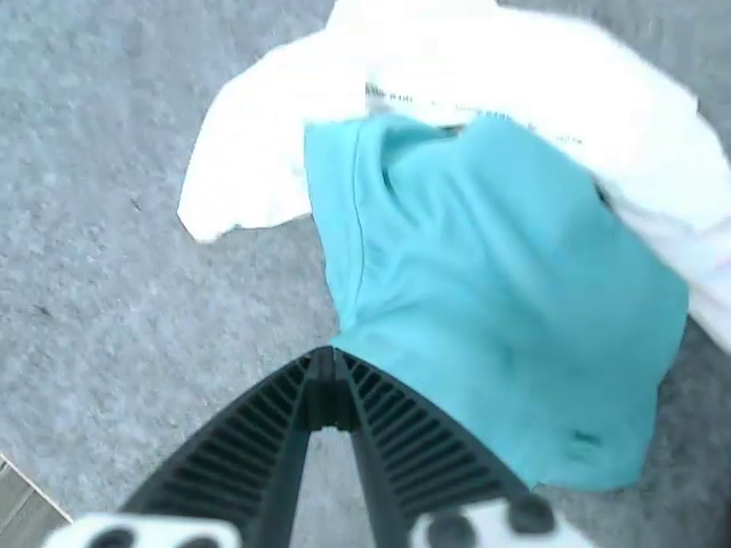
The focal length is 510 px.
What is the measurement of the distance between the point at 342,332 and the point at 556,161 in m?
0.130

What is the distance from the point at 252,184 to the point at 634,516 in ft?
0.838

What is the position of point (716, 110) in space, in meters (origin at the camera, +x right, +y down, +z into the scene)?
(0.187, -0.088, 0.272)

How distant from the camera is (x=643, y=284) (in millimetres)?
229

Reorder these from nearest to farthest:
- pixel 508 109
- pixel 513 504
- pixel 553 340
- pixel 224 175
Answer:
pixel 513 504 → pixel 553 340 → pixel 508 109 → pixel 224 175

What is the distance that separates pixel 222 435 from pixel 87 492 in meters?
0.234

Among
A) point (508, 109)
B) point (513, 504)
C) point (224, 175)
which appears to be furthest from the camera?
point (224, 175)

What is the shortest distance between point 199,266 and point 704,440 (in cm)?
27.6

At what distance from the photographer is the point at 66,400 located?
0.932 ft

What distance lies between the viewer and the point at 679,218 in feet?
0.743

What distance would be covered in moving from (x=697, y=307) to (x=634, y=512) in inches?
4.18

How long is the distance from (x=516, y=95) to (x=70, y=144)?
0.248m

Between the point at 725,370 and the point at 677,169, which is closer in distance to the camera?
the point at 677,169

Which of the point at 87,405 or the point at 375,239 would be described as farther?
the point at 87,405

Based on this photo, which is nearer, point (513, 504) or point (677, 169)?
point (513, 504)

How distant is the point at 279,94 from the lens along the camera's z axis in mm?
244

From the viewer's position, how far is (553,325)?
0.680 feet

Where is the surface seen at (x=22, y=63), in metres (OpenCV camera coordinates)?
(-0.204, -0.127, 0.307)

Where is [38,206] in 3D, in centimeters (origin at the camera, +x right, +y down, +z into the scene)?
(-18.7, -4.0, 29.8)

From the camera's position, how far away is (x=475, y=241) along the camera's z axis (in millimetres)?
210

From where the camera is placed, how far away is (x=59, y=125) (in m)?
0.301

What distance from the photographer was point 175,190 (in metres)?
0.291

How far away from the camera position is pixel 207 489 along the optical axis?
0.084 m
